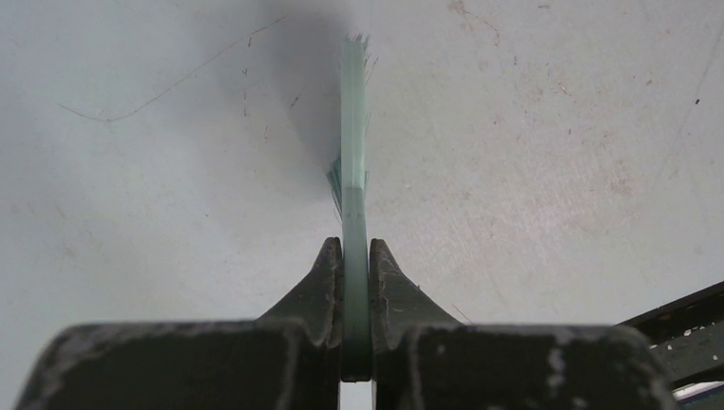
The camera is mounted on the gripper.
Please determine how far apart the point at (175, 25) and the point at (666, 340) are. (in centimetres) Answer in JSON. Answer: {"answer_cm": 43.1}
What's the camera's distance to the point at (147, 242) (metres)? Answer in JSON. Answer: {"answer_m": 0.304}
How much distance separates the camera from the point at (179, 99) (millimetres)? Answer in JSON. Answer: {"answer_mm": 277}
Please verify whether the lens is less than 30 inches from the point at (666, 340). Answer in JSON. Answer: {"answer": true}
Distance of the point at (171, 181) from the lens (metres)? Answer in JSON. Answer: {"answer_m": 0.292}
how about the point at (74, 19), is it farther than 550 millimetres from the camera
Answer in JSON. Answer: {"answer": false}
